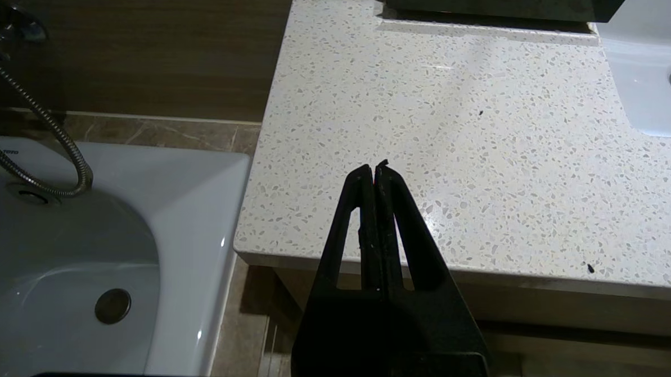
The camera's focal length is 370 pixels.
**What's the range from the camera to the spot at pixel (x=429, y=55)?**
35.1 cm

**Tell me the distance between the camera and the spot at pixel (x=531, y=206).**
27.3 cm

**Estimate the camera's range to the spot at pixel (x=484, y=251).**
25.9 cm

